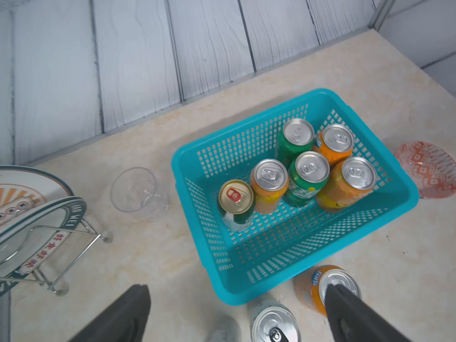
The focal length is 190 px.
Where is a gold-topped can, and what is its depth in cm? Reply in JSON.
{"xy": [235, 197], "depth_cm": 29.7}
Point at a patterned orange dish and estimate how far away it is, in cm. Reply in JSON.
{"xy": [427, 163], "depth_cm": 39.4}
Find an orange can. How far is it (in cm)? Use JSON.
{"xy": [353, 176], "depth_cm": 29.8}
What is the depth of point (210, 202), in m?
0.408
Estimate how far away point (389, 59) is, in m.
0.548
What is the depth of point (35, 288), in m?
0.365
